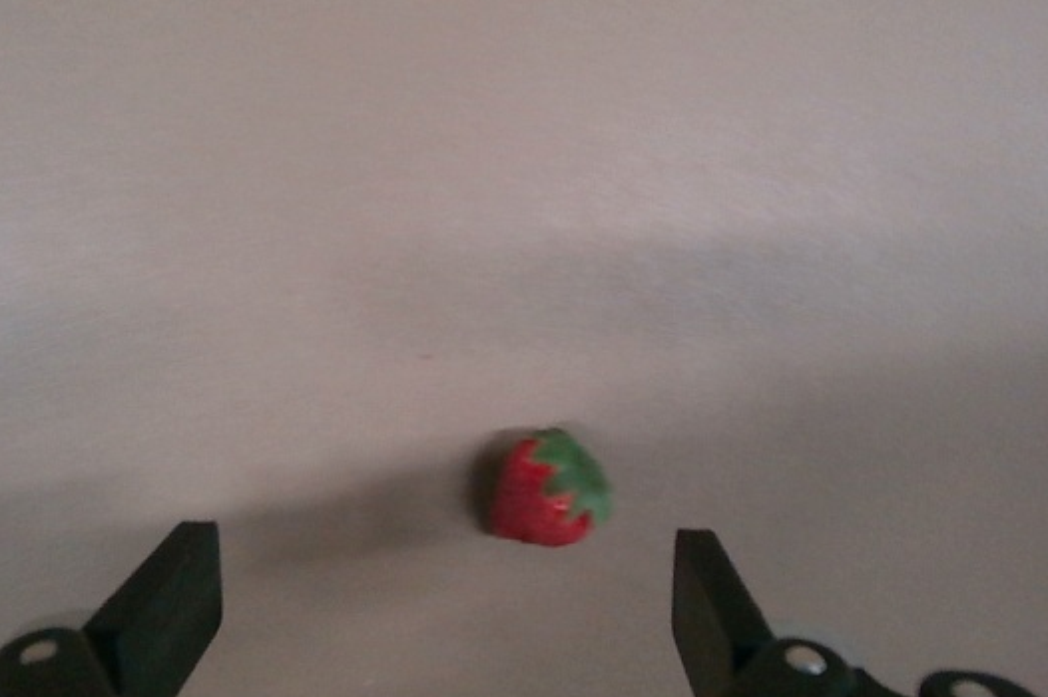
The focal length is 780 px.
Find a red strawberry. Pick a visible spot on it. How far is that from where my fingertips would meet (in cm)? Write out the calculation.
Where the fingertips would meet: at (447, 573), depth ≈ 16.4 cm
Red strawberry: at (554, 490), depth ≈ 21.0 cm
Ahead = object depth - fingertip depth = 21.0 - 16.4 = 4.6 cm
Right of the fingertips ≈ 2.6 cm
Down from the fingertips ≈ -0.5 cm
Distance = sqrt(ahead^2 + right^2 + down^2) = sqrt(4.6^2 + 2.6^2 + (-0.5)^2) = 5.3 cm
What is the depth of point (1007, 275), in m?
0.272
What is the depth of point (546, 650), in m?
0.235
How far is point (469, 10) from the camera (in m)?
0.231
